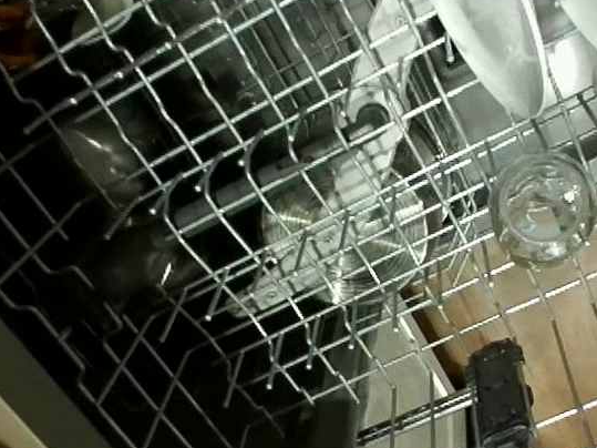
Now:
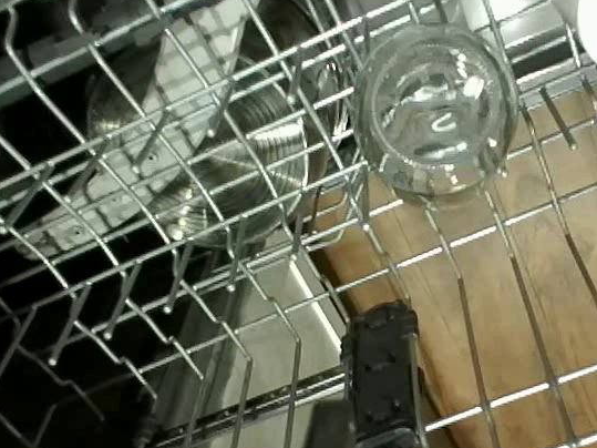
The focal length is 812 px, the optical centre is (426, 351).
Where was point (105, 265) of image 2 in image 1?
[294, 319]
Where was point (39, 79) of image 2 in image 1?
[265, 193]
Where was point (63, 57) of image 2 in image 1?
[283, 178]
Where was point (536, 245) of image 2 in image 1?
out of view
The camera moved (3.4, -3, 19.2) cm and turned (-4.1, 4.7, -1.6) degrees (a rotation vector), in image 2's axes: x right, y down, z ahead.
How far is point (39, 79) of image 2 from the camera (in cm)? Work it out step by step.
Same point in image 1: (265, 193)
Lens distortion: small
Corrected for the turn = (265, 193) rotated by (4.1, -4.7, 1.6) degrees = (197, 122)
Shift in x = 197 − 39 = 158 px
Pixels from centre = 197 − 426 = -229 px
Depth = (focal length × move right − pixels from centre × move ahead) ÷ shift = (812 × 3.4 − (-229) × 19.2) ÷ 158 = (2760.8 − (-4396.8)) ÷ 158 = 7157.6 ÷ 158 = 45.3 cm
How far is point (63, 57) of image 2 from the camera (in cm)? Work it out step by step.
Same point in image 1: (283, 178)
Lens distortion: small
Corrected for the turn = (283, 178) rotated by (4.1, -4.7, 1.6) degrees = (216, 107)
Shift in x = 216 − 63 = 153 px
Pixels from centre = 216 − 426 = -210 px
Depth = (focal length × move right − pixels from centre × move ahead) ÷ shift = (812 × 3.4 − (-210) × 19.2) ÷ 153 = (2760.8 − (-4032)) ÷ 153 = 6792.8 ÷ 153 = 44.4 cm
